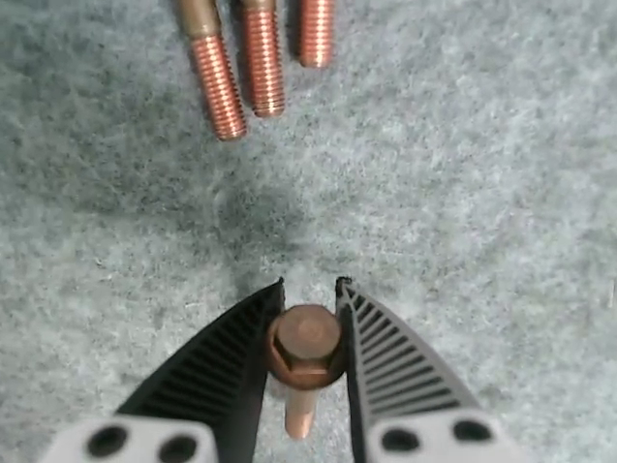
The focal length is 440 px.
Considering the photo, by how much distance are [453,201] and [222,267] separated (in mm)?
78

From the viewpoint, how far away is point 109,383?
16.6 centimetres

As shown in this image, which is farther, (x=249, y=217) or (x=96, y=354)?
(x=96, y=354)

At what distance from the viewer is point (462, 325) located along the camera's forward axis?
0.15 metres

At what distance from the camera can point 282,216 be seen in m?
0.14

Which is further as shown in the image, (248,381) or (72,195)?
(72,195)

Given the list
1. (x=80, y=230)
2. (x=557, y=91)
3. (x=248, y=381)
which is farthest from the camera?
(x=80, y=230)

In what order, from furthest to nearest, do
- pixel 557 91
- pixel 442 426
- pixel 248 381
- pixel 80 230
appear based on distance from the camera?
1. pixel 80 230
2. pixel 557 91
3. pixel 248 381
4. pixel 442 426

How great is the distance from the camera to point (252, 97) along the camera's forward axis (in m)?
0.13

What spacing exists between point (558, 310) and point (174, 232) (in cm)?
13.0

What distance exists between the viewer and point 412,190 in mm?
136

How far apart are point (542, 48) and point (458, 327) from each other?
90 mm

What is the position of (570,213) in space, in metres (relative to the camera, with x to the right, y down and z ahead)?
(0.081, -0.006, 0.136)

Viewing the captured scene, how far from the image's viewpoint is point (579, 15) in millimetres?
117

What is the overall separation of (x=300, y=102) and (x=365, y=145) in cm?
2.3

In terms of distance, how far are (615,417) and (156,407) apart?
0.547 feet

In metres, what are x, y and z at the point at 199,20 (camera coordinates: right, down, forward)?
(-0.028, -0.055, 0.114)

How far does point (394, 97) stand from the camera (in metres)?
0.13

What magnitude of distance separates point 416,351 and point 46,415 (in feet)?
0.51

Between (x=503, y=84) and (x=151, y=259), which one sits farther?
(x=151, y=259)

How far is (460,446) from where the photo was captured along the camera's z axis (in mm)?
72

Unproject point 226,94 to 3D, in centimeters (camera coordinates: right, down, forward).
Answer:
(-2.3, -3.8, 12.3)

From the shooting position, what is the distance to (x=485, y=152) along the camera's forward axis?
0.428 ft
